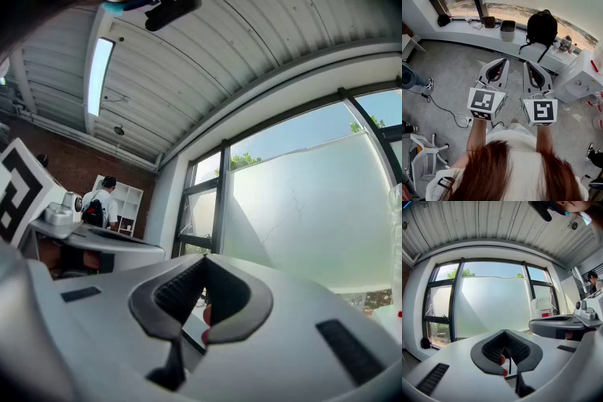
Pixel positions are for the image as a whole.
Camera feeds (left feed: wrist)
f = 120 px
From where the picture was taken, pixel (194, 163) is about 232.3 cm away.
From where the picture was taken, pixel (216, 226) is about 131.8 cm away.
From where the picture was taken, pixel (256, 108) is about 105.5 cm away.
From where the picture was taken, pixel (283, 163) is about 98.5 cm away.
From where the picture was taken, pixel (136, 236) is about 250.9 cm away.
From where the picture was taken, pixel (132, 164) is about 263.0 cm away.
